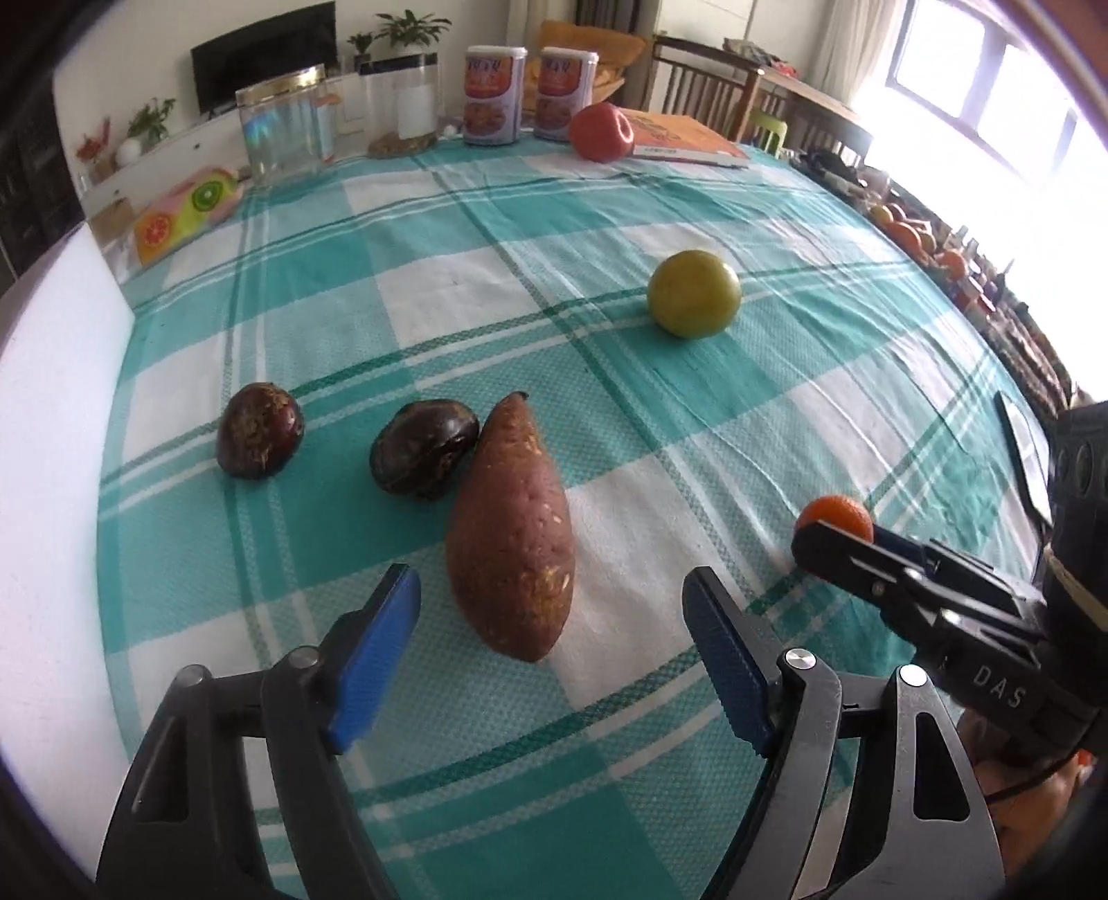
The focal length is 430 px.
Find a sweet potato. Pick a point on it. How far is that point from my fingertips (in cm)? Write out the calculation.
Where the fingertips would meet: pixel (548, 570), depth ≈ 13.1 cm
Sweet potato: pixel (510, 538), depth ≈ 11.8 cm
Ahead = object depth − fingertip depth = 11.8 − 13.1 = -1.3 cm
Right of the fingertips ≈ -1.1 cm
Down from the fingertips ≈ -1.2 cm
Distance = √(ahead² + right² + down²) = √((-1.3)² + (-1.1)² + (-1.2)²) = 2.1 cm
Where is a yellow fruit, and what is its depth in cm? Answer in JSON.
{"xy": [694, 295], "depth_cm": 19.5}
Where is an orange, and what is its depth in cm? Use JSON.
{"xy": [840, 511], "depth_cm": 13.2}
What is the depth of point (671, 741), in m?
0.119
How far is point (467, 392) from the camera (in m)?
0.186
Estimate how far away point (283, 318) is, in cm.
20.4
